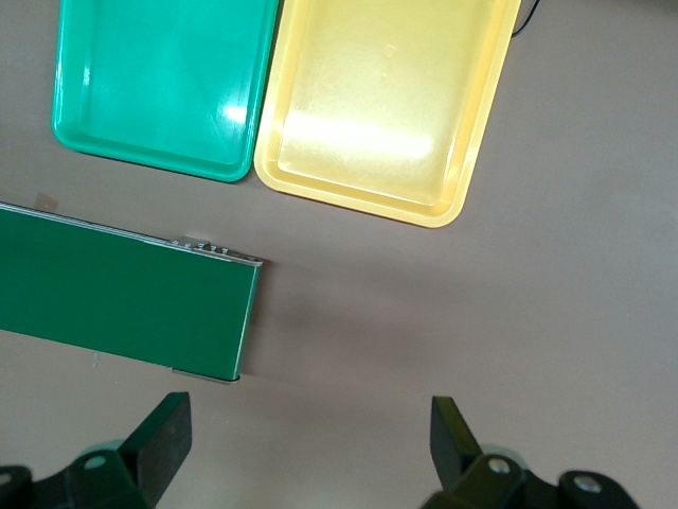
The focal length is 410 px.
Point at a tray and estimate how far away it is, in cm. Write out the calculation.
Pixel: (382, 85)
Opposite edges: (272, 67), (486, 116)
Apparent size = √((486 − 272)² + (116 − 67)²) = 220 px
True size ≈ 26.3 cm
Depth = focal length × true size ÷ apparent size = 410 × 26.3 ÷ 220 = 49.0 cm
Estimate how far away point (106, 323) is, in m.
0.497
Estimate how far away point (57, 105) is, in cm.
50.0
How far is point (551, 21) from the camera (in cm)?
49.5
